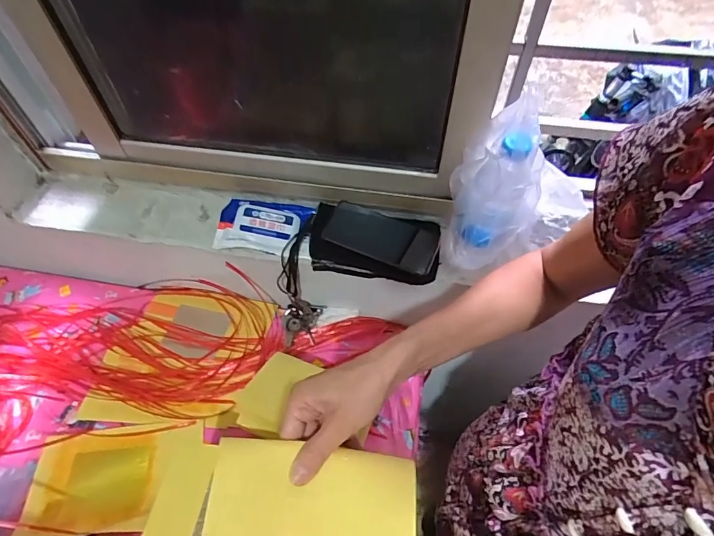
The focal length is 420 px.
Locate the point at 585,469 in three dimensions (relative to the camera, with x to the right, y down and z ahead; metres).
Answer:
(0.148, 0.130, 0.271)

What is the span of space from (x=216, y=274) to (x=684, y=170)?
25.51 inches

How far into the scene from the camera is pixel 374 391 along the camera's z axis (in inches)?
13.63

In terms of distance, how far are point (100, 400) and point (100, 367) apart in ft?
0.183

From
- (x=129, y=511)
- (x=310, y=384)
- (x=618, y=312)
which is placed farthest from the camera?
(x=129, y=511)

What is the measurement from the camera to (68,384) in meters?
0.668

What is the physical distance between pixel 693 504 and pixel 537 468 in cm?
12.8

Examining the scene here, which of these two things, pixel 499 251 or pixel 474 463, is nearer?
pixel 474 463

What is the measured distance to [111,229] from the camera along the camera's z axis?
0.689m

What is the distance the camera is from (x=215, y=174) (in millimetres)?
681

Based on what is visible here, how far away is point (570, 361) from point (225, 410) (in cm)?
49.8

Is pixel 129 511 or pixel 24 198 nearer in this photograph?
pixel 129 511

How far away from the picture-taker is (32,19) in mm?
528

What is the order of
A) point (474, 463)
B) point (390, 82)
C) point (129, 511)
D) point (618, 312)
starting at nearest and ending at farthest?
point (618, 312)
point (474, 463)
point (129, 511)
point (390, 82)

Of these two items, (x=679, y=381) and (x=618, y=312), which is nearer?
(x=679, y=381)

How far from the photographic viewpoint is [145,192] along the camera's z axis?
0.729 m

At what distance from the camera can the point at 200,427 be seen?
633mm

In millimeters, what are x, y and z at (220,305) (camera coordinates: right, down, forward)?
(-247, 68, 758)

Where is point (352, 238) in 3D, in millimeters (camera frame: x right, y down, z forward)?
(-7, -49, 701)

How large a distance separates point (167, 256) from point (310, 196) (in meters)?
0.267

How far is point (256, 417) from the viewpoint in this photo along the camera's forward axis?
1.778ft

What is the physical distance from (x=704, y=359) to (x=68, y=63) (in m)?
0.749

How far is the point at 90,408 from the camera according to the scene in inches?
25.36
